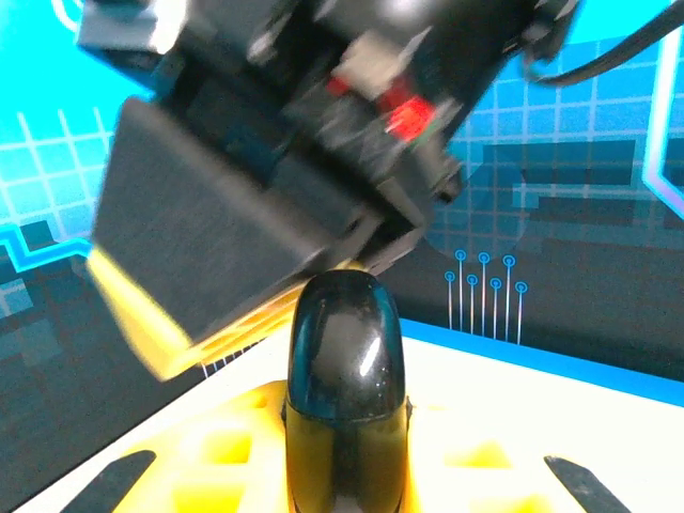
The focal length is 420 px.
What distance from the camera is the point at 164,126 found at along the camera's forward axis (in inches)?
3.48

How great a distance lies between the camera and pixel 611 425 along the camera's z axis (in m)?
0.459

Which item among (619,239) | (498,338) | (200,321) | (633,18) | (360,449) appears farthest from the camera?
(498,338)

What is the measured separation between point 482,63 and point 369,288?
5.9 centimetres

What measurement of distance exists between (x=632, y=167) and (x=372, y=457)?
54.7 centimetres

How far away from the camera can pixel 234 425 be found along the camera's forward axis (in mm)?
70

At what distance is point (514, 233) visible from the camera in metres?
0.584

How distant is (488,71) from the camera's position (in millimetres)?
95

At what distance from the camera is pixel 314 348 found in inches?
2.54

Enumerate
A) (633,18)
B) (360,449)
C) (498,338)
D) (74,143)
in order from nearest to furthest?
(360,449) < (633,18) < (74,143) < (498,338)

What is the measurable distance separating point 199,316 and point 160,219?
22 mm

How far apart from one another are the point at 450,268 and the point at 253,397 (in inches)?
24.23

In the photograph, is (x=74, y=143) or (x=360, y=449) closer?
(x=360, y=449)

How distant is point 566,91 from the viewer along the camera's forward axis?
1.599 ft

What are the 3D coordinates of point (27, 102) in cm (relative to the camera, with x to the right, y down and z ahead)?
(-32.5, -15.9, 42.5)

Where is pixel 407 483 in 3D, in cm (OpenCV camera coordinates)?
(1.0, 3.5, 6.4)

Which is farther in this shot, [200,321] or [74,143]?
[74,143]

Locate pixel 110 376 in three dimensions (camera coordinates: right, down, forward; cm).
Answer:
(-29.2, 15.2, 52.0)

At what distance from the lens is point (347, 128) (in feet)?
0.224

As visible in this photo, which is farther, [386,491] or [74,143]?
[74,143]

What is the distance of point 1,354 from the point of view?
1.407 feet

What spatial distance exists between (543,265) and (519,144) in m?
0.169

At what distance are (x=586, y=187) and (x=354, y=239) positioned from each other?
0.528 meters
